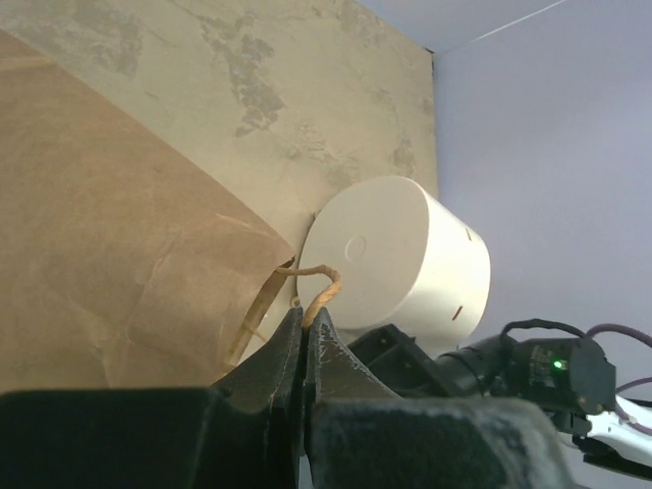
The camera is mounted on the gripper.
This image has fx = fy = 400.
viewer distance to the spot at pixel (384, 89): 0.849 m
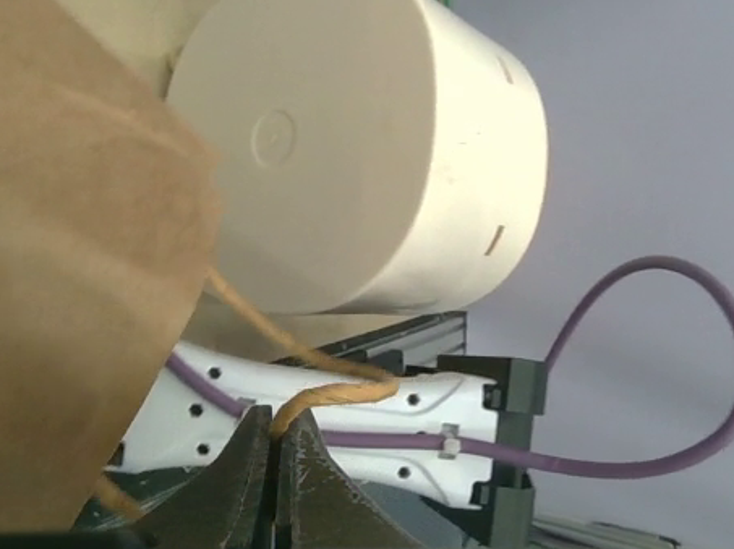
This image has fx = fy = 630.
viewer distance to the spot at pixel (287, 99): 0.396 m
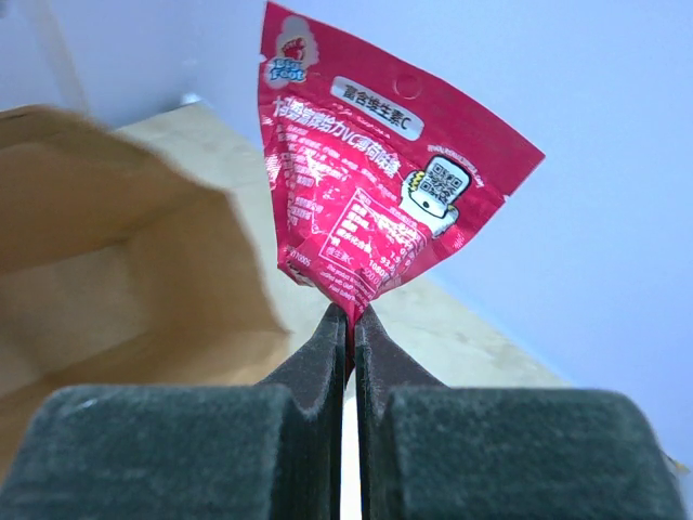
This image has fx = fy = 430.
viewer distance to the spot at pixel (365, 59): 0.121 m
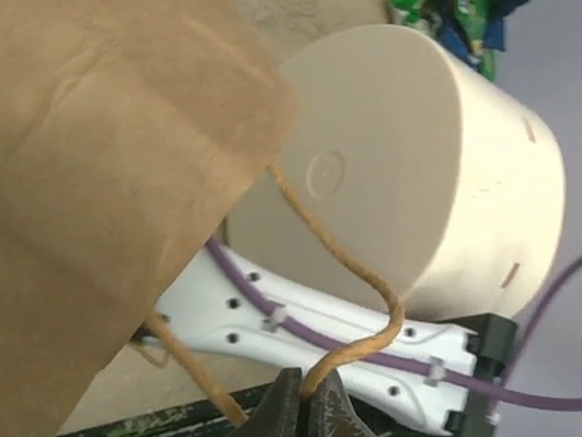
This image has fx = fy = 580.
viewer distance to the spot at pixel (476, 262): 0.392 m
